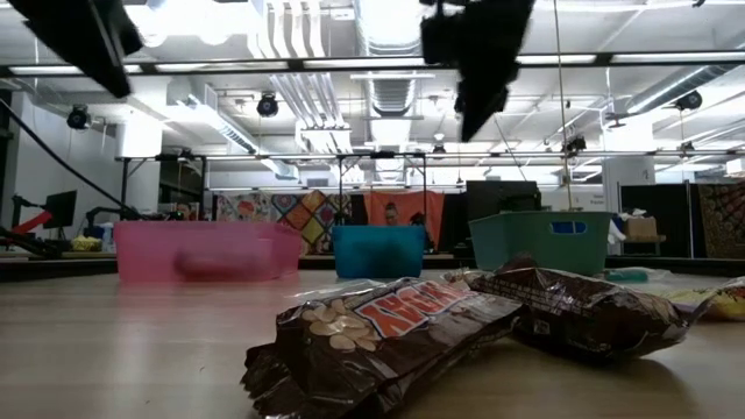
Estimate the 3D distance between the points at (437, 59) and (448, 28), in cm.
5.5
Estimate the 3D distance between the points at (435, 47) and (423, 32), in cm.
2.3
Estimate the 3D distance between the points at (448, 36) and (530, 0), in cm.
9.5
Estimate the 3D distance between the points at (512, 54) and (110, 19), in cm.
36.2
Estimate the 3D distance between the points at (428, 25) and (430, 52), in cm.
4.0
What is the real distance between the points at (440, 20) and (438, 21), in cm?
0.3
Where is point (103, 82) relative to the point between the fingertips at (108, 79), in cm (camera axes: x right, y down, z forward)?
-0.9, -0.1, 0.8
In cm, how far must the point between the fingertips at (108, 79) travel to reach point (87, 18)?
3.4
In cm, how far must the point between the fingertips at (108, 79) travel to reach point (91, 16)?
3.5
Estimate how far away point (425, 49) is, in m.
0.45
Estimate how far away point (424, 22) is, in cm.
42.1
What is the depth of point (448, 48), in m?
0.44
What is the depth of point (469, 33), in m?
0.41
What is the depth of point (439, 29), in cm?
42.0
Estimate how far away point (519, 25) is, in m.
0.34
